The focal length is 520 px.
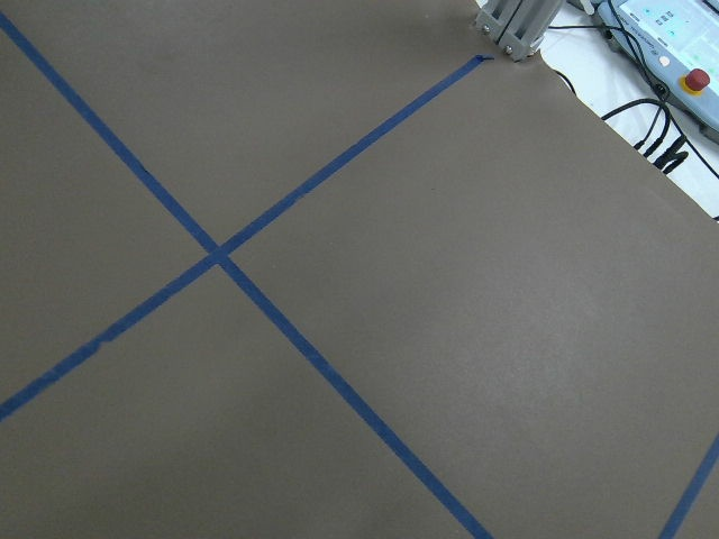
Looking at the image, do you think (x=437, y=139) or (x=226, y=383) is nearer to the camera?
(x=226, y=383)

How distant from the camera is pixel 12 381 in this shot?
34.1cm

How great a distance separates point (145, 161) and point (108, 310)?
0.127m

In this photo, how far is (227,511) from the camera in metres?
0.338

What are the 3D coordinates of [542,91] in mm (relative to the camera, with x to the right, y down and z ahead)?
(190, -185, 544)

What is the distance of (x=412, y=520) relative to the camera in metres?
0.361

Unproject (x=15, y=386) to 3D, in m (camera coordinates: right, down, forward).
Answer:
(-0.227, 0.078, 0.340)

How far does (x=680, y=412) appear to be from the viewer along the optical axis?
43.6 cm

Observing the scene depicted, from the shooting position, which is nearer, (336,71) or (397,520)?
(397,520)

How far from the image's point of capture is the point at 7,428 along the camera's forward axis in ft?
1.081

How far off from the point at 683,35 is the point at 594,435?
25.70 inches

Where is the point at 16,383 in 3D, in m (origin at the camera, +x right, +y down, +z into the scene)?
(-0.227, 0.076, 0.341)

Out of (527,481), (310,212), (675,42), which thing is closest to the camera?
(527,481)

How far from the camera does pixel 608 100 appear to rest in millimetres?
707

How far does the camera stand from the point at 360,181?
45.7 cm

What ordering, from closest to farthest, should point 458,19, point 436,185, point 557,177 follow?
point 436,185 → point 557,177 → point 458,19

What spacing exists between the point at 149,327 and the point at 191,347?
3.3 centimetres

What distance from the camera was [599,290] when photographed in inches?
18.33

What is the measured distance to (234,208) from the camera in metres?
0.421

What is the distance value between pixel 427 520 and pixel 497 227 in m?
0.250

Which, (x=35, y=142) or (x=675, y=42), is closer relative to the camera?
(x=35, y=142)

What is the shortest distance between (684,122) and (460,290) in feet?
1.692

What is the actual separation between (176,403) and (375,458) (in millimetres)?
144
